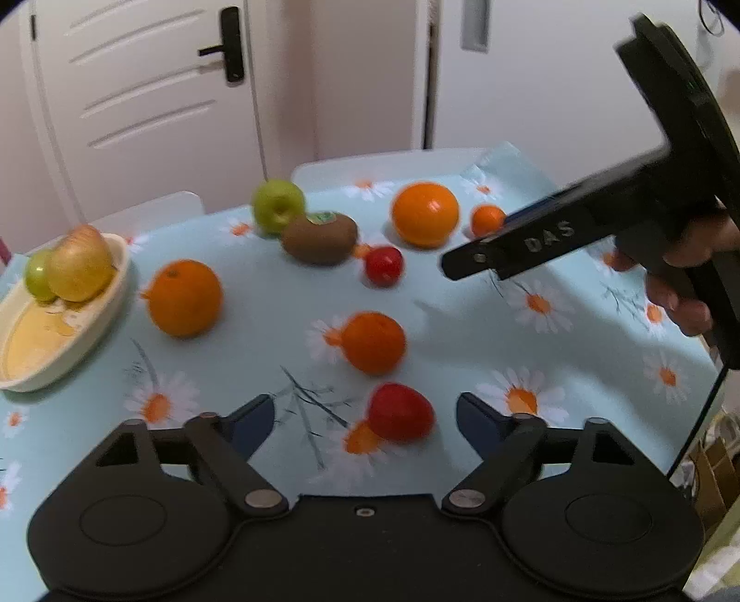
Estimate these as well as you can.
### If x increases rightward in the image, is the image x of the red fruit at [399, 415] minus the image x of the green apple at [278, 201] positive or negative?
positive

### In image coordinates where y increases downward, which object has the bigger y value: the green apple at [278, 201] or the red fruit at [399, 415]?
the red fruit

### To push the red fruit at [399, 415] away from the green apple at [278, 201], which side of the red fruit at [399, 415] does my hand go on, left or right, from the camera's view?
left

